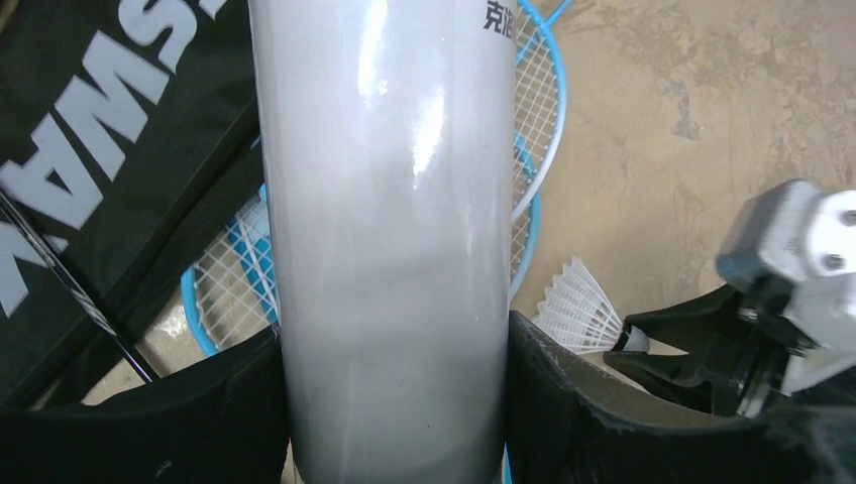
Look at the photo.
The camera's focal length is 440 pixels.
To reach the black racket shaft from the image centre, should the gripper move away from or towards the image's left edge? towards
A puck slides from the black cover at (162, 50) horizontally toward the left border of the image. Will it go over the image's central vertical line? no
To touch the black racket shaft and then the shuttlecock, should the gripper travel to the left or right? right
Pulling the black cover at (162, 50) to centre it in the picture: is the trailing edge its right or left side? left
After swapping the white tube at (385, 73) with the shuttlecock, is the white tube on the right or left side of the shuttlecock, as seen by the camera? right
